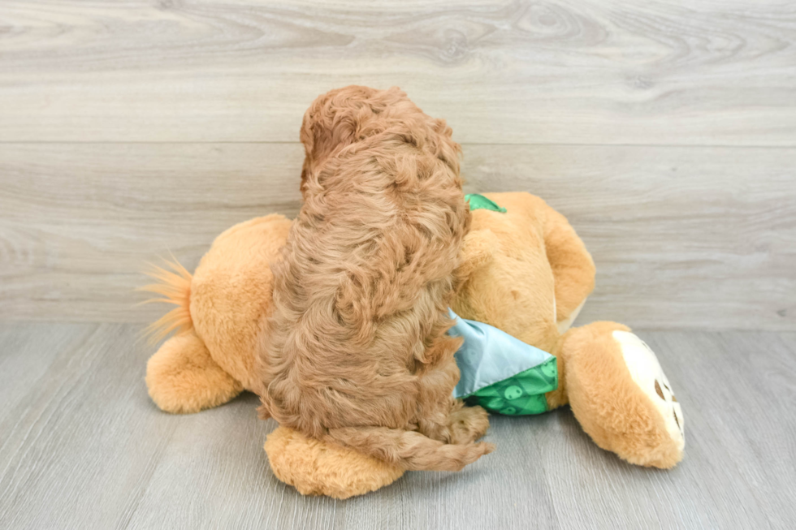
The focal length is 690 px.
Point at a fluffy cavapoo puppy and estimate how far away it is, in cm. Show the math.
Position in the image: (372, 287)
Edges: (369, 89), (375, 456)
Apparent size = √((375 - 369)² + (456 - 89)²) = 367 px
Physical size ≈ 25.7 cm
Distance from the camera = focal length · physical size / apparent size = 690 · 25.7 / 367 = 48.3 cm
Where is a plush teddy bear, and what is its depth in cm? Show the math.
Position in the image: (493, 294)
Edges: (152, 326), (655, 359)
Apparent size = √((655 - 152)² + (359 - 326)²) = 504 px
Physical size ≈ 40.9 cm
Distance from the camera = focal length · physical size / apparent size = 690 · 40.9 / 504 = 56.0 cm
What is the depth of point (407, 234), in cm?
47.3
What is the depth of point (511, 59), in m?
0.622
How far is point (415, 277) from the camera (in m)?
0.474
